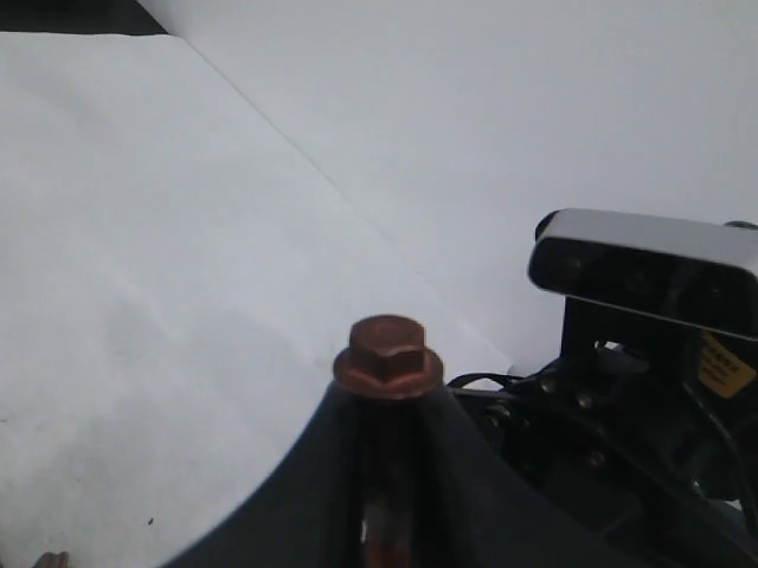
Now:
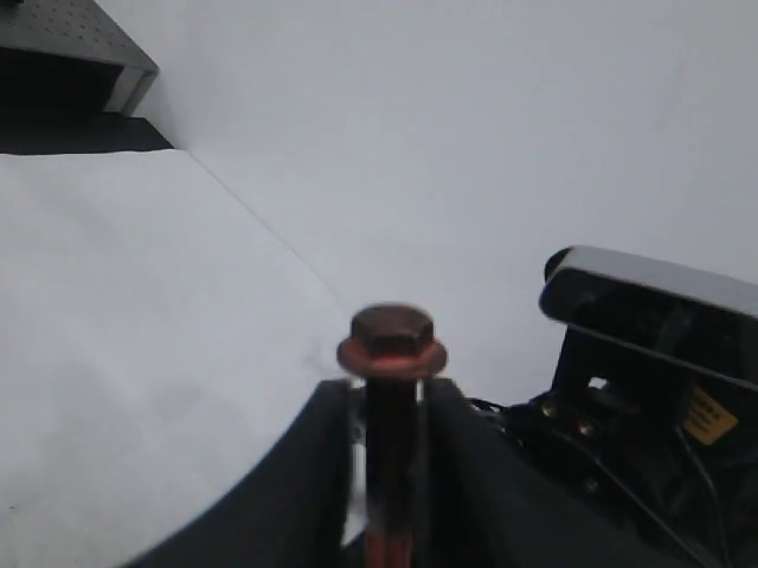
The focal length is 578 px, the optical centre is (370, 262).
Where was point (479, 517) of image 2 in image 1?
on the gripper
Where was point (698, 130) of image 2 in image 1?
out of view
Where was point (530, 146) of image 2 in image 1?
[579, 29]
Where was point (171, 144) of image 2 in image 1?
[164, 29]
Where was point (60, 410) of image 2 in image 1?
[52, 314]
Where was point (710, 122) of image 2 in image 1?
out of view
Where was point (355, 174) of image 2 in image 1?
[375, 64]
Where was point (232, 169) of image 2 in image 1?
[235, 59]
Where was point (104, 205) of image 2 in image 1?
[93, 92]
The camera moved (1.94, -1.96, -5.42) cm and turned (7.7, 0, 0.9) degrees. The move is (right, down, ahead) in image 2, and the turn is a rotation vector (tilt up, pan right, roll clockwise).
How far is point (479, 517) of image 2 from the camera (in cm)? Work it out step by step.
In image 1: it moves with the camera, so can't triangulate
Depth ~ 7.0 cm
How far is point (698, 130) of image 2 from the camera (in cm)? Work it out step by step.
In image 1: out of view, so can't triangulate
Depth ~ 54.6 cm
